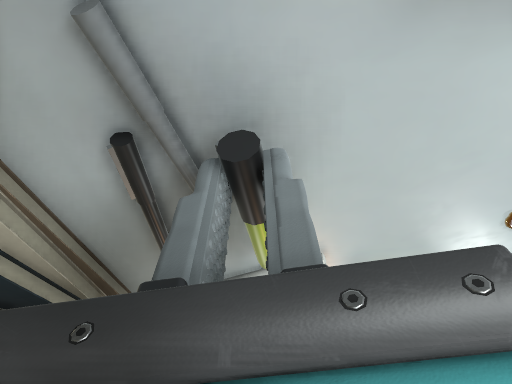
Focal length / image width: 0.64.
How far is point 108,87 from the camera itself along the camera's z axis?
0.14 metres

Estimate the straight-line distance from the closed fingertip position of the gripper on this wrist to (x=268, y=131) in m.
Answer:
0.03

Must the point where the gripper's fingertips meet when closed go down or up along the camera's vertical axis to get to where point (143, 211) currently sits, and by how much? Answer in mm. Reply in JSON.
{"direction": "down", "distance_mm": 21}

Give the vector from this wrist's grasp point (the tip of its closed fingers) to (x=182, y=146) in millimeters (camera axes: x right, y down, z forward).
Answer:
(-32, -14, 13)

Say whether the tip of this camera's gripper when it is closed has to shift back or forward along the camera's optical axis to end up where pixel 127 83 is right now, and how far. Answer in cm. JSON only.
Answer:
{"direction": "back", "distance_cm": 2.2}

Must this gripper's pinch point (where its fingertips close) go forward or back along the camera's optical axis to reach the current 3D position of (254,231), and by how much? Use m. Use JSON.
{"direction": "forward", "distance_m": 0.022}

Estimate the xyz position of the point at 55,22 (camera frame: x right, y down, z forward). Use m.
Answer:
(-0.072, -0.061, 0.121)

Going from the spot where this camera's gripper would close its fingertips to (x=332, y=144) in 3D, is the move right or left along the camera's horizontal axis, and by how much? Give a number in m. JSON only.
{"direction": "right", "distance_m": 0.045}

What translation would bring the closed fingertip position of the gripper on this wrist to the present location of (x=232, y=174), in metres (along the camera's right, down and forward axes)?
(-0.006, 0.002, -0.015)

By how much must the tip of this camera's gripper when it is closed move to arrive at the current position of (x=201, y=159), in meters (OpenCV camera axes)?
(-0.025, -0.009, 0.028)

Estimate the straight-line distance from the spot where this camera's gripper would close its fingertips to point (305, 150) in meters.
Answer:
0.04

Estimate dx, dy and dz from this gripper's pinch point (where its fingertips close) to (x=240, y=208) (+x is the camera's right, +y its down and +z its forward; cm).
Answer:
(-0.3, 1.7, 0.6)

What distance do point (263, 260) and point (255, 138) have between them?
9.2cm

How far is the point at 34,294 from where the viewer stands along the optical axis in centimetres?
20.9

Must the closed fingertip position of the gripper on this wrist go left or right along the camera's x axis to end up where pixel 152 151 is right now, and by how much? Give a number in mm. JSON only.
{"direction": "left", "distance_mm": 50}

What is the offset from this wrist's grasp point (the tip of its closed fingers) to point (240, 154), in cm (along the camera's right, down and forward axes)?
(-0.2, -0.6, -2.1)

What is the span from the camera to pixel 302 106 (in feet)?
0.52

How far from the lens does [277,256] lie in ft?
0.29
